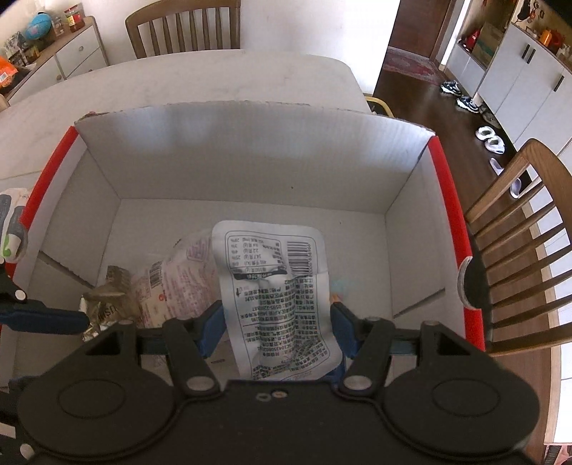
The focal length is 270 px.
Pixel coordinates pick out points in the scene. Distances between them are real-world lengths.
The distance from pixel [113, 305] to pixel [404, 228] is twenty-three centimetres.
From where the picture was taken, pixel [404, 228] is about twenty centimetres away.
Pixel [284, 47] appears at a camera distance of eighty-eight centimetres.
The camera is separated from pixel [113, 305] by sixteen centimetres.
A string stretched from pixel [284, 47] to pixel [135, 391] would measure one hundred nineteen centimetres.
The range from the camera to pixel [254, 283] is fourteen centimetres.
